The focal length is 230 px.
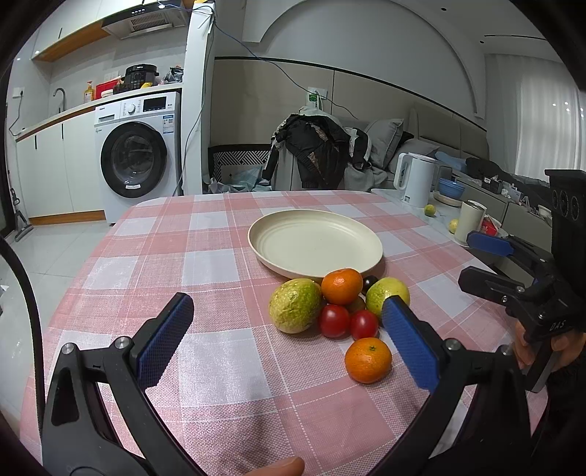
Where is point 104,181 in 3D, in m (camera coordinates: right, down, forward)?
(-1.416, -0.379, 1.281)

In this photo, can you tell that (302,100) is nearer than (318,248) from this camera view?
No

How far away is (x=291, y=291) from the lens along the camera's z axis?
0.735 feet

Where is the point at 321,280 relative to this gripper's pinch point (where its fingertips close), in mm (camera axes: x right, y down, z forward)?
(44, 31, 159)

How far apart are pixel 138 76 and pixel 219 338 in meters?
1.984

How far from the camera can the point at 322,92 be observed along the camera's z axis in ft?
6.426

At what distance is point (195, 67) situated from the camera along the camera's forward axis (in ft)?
3.660

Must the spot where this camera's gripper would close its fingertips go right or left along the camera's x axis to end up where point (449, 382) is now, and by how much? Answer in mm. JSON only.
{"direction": "right", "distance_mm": 52}

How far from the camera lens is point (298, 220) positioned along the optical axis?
1.600 ft

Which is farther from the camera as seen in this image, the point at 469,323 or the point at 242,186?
the point at 242,186

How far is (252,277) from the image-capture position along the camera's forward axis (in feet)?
1.076

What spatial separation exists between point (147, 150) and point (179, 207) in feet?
3.934

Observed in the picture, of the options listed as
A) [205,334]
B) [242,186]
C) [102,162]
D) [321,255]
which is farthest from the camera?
[242,186]

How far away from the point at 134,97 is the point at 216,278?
162.7cm

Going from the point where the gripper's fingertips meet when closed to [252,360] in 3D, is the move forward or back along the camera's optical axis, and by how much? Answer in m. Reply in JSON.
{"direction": "forward", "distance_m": 0.073}

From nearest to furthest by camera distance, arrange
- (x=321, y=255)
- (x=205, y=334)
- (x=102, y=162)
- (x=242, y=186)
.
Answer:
(x=205, y=334)
(x=321, y=255)
(x=102, y=162)
(x=242, y=186)

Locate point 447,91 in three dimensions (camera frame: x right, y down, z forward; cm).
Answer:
(231.0, -201.3, 217.6)

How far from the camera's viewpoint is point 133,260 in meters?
0.328

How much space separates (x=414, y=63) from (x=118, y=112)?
3225mm

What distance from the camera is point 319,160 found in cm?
138.8

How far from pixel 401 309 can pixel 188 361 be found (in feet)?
0.688

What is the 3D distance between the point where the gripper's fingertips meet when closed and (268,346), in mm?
131

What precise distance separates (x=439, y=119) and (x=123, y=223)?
136.56 inches

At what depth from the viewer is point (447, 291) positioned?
31.1 centimetres

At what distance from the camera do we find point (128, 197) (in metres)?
1.365

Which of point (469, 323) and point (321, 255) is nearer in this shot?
point (469, 323)

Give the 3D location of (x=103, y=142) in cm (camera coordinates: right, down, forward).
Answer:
(-135.0, -64.7, 114.1)
